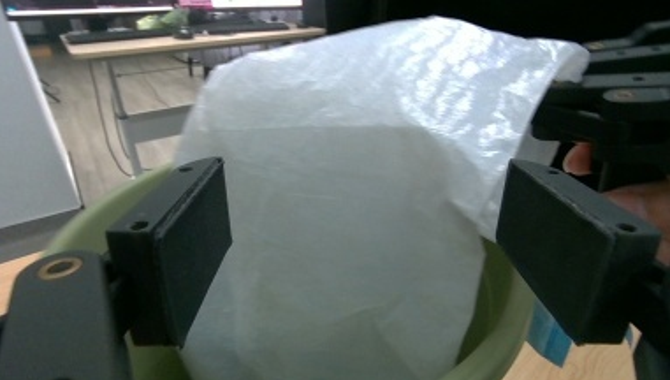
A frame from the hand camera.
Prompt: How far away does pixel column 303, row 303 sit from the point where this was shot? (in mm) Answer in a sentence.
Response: Pixel column 303, row 303 sits about 165 millimeters away.

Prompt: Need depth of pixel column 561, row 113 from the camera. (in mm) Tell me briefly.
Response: Looks like 134 millimeters.

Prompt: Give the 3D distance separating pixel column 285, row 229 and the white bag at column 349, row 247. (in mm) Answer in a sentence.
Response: My estimate is 29 millimeters.

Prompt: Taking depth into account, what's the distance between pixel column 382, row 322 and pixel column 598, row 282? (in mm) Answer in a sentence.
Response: It's about 92 millimeters.

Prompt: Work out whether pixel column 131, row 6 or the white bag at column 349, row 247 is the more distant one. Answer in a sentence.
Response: It's pixel column 131, row 6.

